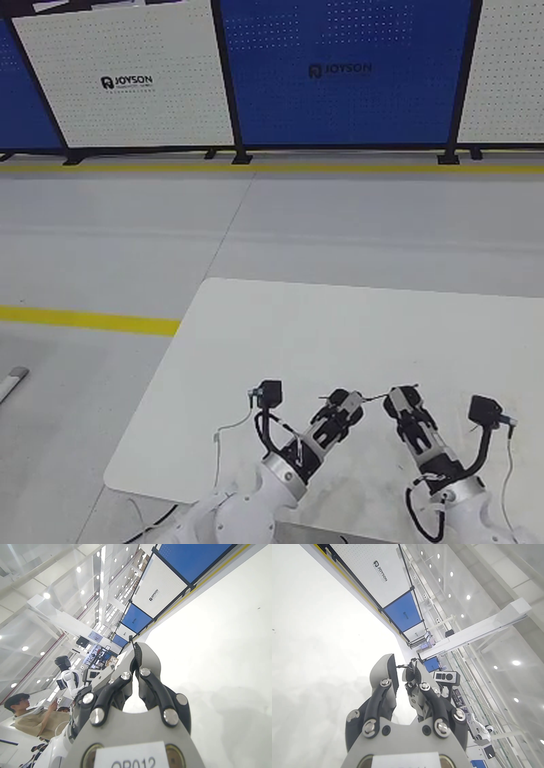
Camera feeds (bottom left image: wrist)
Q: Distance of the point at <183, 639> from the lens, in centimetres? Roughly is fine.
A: Estimated at 33 cm.
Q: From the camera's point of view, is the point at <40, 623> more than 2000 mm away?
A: yes
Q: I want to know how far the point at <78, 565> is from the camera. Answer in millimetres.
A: Its depth is about 3419 mm.
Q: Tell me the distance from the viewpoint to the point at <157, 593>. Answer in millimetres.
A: Looks like 2484 mm.
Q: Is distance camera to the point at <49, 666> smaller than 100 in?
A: no
